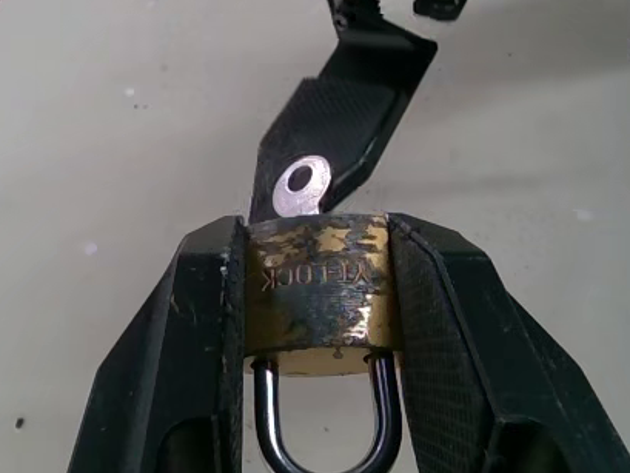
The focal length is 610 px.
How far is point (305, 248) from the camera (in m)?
0.091
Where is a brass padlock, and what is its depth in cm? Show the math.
Position in the image: (321, 282)
Endpoints: (323, 214), (323, 375)
Apparent size = 375 - 214 = 161 px
Actual size ≈ 2.5 cm
Distance from the camera = focal length * actual size / apparent size = 610 * 2.5 / 161 = 9.5 cm
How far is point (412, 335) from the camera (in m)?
0.084
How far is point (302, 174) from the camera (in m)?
0.129
